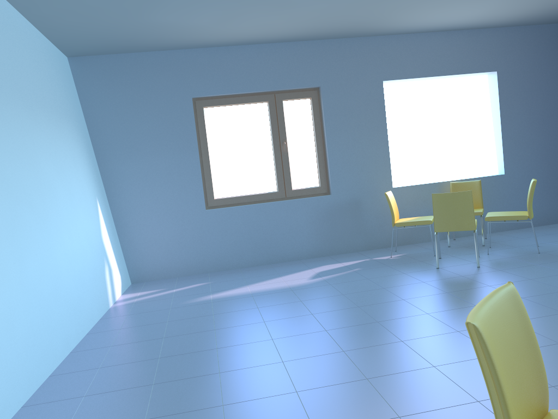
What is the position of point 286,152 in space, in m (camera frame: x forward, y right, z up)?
(5.62, 0.09, 0.66)

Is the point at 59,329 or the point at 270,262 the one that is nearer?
the point at 59,329

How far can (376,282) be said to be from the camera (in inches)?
166

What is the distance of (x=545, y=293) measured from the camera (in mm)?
3395

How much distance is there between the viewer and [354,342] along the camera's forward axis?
286 cm

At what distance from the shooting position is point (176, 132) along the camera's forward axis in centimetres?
535

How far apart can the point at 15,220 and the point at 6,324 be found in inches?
22.9

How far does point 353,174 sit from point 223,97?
1.74 metres

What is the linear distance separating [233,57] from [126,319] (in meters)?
3.08

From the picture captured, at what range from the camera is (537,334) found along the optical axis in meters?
2.68

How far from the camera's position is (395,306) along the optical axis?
11.4 ft

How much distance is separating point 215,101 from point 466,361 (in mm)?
3974

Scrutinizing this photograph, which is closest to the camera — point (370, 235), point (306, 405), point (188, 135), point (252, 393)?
point (306, 405)

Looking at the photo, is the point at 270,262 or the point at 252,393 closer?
the point at 252,393

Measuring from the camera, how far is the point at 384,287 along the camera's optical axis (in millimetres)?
4034

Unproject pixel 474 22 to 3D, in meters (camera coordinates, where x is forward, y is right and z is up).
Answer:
(5.55, 2.24, 2.14)

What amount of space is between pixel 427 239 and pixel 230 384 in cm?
405

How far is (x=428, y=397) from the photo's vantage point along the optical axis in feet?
6.92

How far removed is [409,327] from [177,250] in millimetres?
3116

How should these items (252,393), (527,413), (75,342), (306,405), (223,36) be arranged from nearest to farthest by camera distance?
1. (527,413)
2. (306,405)
3. (252,393)
4. (75,342)
5. (223,36)

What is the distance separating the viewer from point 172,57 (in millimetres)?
5298

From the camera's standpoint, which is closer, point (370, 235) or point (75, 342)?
point (75, 342)

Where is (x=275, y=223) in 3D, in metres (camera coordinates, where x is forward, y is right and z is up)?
(5.59, -0.04, -0.17)
